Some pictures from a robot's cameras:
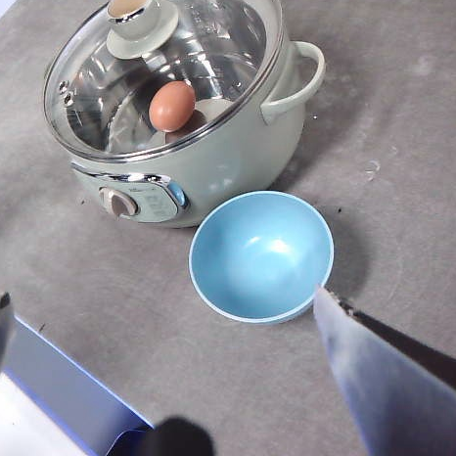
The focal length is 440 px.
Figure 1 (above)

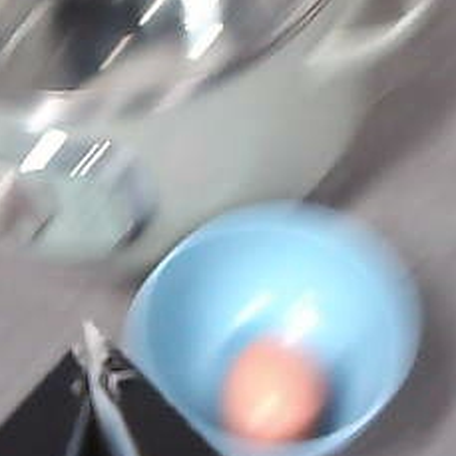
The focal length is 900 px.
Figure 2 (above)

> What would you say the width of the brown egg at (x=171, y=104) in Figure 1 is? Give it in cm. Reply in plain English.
That'd be about 4.3 centimetres.
